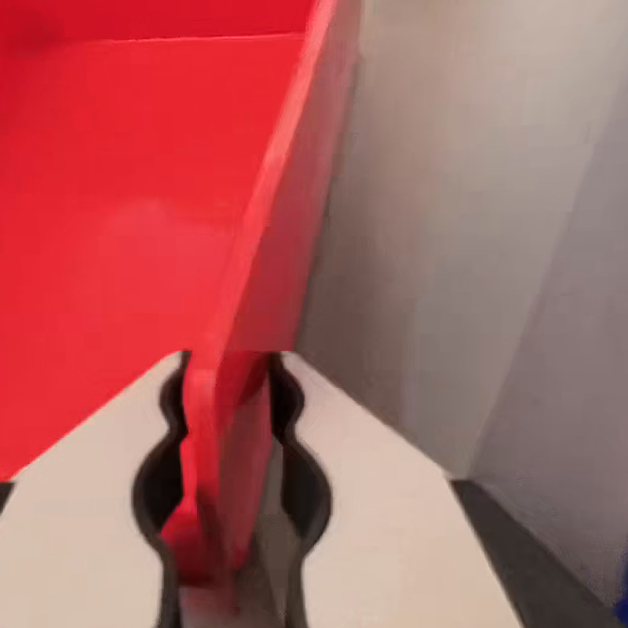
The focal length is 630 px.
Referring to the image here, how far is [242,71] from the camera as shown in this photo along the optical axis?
318mm

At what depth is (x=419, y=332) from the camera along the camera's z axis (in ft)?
0.722

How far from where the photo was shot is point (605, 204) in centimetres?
25.1

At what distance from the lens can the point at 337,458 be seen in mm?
98

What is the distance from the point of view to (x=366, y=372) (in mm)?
211

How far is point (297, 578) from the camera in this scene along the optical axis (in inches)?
2.93
